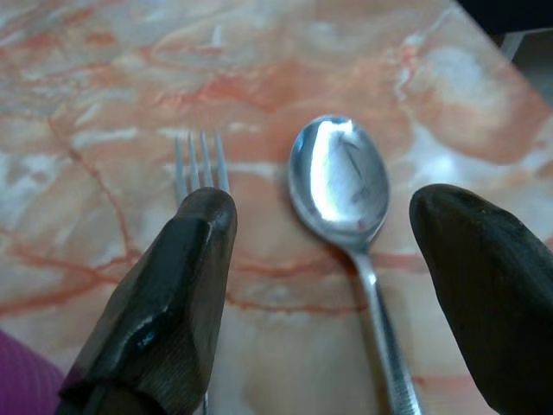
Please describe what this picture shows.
The picture shows a fork and a spoon lying on a surface with a marbled orange and white pattern, with two dark gripper fingers in the foreground and part of a purple object at the lower left.
Roughly how far is the point at <59, 296> from the point at <454, 232> in the actual scene?
Straight-line distance, the point at <59, 296> to the point at <454, 232>: 133 millimeters.
Which lies at a shorter distance from the camera: the point at <387, 301> or the point at <42, 249>?
Between the point at <387, 301> and the point at <42, 249>, the one more in the foreground is the point at <387, 301>.
Quick sanity check: the point at <59, 296> more than 100 millimeters out from the camera?
Yes.
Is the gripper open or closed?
The gripper is open.
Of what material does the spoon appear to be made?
The spoon appears to be made of shiny metal.
